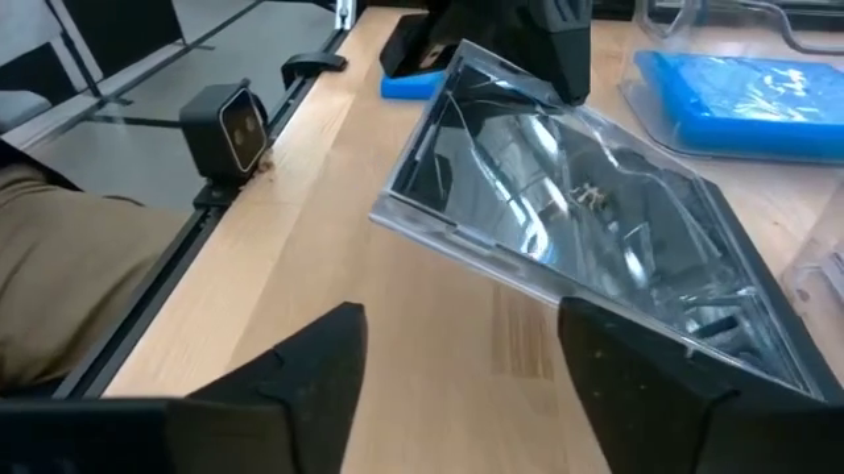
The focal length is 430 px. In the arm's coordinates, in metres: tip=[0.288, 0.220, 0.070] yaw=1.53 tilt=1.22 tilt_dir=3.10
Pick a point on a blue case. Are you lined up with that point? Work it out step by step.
Blue case: pixel (748, 105)
Where the gripper would land if lowered vertically: (452, 451)
Gap right in the picture ≈ 0.235 m
Gap up in the picture ≈ 0.241 m
Picture right, in the arm's axes = (cos(yaw), sin(yaw)) = (cos(1.53), sin(1.53)) = (0.041, 0.999)
Picture up, in the arm's axes = (-sin(yaw), cos(yaw)) = (-0.999, 0.041)
Move = gap right × picture right + gap up × picture up = 0.235 × (0.041, 0.999) + 0.241 × (-0.999, 0.041) = (-0.231, 0.245) m
New position = tip + move = (0.288, 0.220) + (-0.231, 0.245) = (0.057, 0.465) m
Distance to move = √((-0.231)² + 0.245²) = 0.337 m
Lined up (within 0.02 m)? 0.337 ≥ 0.02, so no
